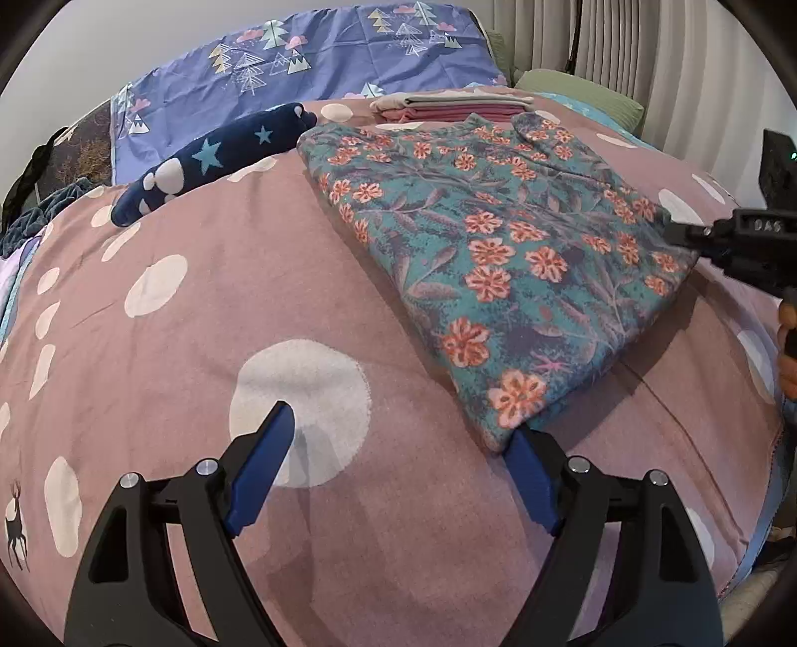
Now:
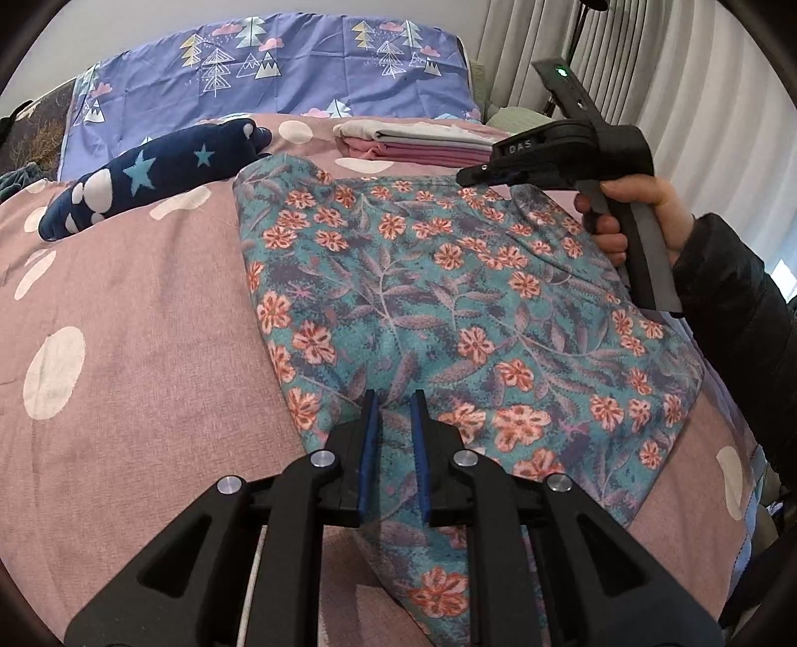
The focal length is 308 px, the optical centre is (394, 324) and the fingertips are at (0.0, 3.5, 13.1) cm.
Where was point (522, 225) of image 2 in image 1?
[524, 144]
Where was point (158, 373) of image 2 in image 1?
[253, 259]
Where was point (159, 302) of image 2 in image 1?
[250, 222]
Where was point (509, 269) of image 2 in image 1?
[511, 165]
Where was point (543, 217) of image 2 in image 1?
[537, 135]
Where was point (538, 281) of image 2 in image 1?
[534, 172]
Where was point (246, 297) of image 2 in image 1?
[318, 210]
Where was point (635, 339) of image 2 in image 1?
[628, 210]
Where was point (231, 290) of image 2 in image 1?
[306, 208]
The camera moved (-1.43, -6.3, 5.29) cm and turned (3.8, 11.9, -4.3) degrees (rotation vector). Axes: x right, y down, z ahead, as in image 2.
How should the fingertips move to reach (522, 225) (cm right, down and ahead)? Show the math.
Match in image 1: (524, 144)
Lens distortion: too large to triangulate
Depth by eye ≈ 20.1 cm
Right of the camera ≈ 9.3 cm
Down from the camera ≈ -7.2 cm
Offset = (right, down, depth) - fingertips = (9.3, -7.2, 20.1) - (0.0, 3.5, 13.1) = (9.3, -10.7, 7.0) cm
Would closing now pinch that exact spot? no
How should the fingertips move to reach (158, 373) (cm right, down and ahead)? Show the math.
Match in image 1: (253, 259)
Lens distortion: too large to triangulate
Depth by eye ≈ 11.2 cm
Right of the camera ≈ -11.1 cm
Down from the camera ≈ 2.3 cm
Offset = (right, down, depth) - fingertips = (-11.1, 2.3, 11.2) - (0.0, 3.5, 13.1) = (-11.1, -1.2, -1.9) cm
Would closing now pinch that exact spot? no
